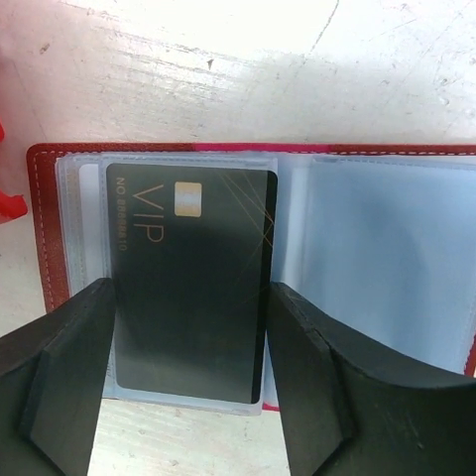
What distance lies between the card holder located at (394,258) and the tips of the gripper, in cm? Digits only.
6.8
